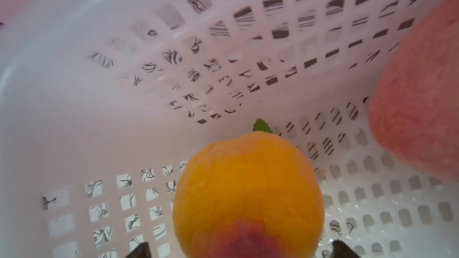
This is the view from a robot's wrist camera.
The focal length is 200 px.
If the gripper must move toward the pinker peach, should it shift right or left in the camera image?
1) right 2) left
1) right
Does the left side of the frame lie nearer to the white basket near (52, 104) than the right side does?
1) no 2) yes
2) yes
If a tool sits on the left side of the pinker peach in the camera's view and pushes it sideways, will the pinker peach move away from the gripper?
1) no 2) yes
2) yes
